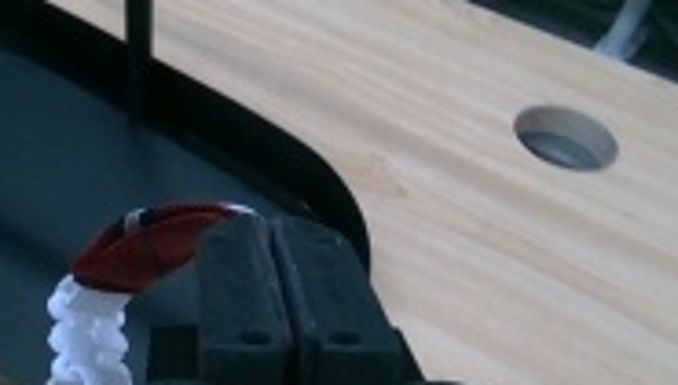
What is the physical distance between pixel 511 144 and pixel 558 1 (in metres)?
1.581

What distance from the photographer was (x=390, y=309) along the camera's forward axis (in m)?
0.314

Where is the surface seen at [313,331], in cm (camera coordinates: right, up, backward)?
(-0.3, -1.4, -8.2)

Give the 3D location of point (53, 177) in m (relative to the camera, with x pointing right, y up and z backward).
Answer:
(-0.123, 0.007, -0.329)

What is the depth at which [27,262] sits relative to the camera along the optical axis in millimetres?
294

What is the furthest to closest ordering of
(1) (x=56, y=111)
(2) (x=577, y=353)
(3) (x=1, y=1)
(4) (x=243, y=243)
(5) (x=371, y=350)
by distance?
(3) (x=1, y=1) > (1) (x=56, y=111) > (2) (x=577, y=353) > (4) (x=243, y=243) > (5) (x=371, y=350)

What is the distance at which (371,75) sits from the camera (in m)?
0.428

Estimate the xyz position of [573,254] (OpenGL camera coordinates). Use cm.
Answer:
(9.6, -2.7, -35.6)

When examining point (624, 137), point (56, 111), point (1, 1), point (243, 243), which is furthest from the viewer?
point (624, 137)

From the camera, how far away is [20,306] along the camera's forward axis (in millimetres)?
279

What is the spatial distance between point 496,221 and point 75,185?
0.183 m

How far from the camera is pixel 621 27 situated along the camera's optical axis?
1658 mm

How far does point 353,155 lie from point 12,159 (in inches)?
6.07

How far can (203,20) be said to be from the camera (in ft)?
1.449

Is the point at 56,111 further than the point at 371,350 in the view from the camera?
Yes

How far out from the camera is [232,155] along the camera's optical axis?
0.352 meters

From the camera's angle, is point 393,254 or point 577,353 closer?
point 577,353

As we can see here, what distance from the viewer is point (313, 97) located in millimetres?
406

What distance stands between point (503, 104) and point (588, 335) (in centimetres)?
14.4

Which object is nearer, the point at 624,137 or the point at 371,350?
the point at 371,350

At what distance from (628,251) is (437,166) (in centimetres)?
8.8

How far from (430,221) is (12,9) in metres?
0.228

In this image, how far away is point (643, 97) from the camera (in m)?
0.454
